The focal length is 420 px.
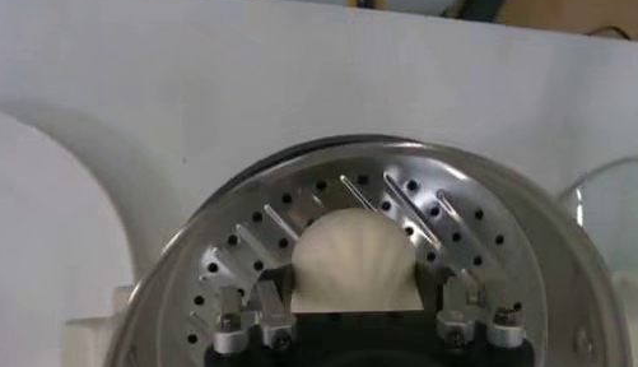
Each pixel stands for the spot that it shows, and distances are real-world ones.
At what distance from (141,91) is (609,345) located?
1.381ft

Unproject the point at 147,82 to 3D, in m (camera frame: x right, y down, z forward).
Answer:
(-0.161, -0.096, 0.408)

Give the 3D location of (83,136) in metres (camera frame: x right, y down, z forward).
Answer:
(-0.221, -0.044, 0.410)

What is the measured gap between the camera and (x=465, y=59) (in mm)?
425

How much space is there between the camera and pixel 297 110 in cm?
42.1

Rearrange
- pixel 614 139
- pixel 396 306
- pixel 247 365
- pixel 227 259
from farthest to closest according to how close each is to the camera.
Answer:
pixel 614 139 → pixel 227 259 → pixel 396 306 → pixel 247 365

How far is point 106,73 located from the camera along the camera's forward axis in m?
0.405

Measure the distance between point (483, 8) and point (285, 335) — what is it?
42.95 inches

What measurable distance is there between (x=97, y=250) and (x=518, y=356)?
392 mm

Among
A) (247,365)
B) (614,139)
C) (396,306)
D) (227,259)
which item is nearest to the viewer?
(247,365)

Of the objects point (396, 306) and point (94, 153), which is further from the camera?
point (94, 153)

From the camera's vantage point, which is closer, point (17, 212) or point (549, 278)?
point (549, 278)

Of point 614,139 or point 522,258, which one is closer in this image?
point 522,258

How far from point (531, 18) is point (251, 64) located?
43.94 inches

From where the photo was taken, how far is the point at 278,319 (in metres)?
0.150

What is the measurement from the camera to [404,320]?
158 mm

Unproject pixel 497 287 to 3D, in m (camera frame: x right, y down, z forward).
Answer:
(0.130, 0.076, 0.299)

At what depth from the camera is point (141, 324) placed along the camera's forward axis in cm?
25.1

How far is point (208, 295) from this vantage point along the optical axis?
0.947 ft

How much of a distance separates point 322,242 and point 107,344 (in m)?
0.129

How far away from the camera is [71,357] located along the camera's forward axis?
24.3cm

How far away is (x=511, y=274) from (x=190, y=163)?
30.3 centimetres

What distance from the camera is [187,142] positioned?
1.369 feet
